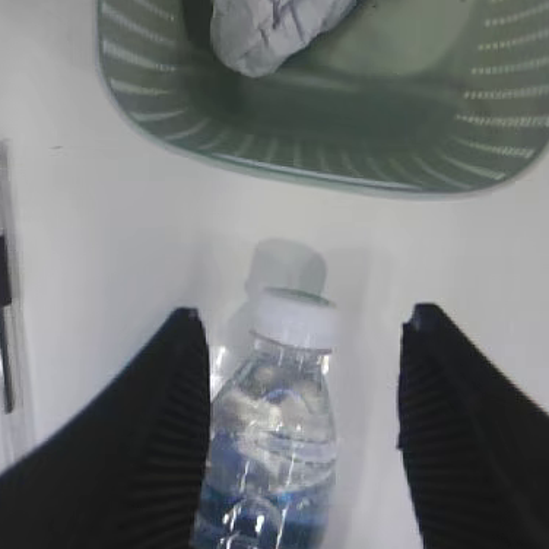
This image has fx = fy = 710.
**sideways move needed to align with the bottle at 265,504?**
1.2 centimetres to the left

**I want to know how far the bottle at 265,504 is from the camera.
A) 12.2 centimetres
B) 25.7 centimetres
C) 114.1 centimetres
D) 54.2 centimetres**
B

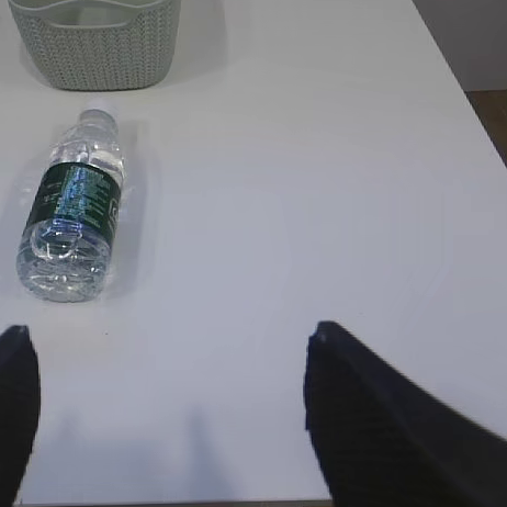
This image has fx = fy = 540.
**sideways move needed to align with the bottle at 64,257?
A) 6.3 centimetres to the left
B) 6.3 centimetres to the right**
A

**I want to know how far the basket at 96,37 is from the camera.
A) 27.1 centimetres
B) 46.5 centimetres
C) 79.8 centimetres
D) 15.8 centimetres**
B

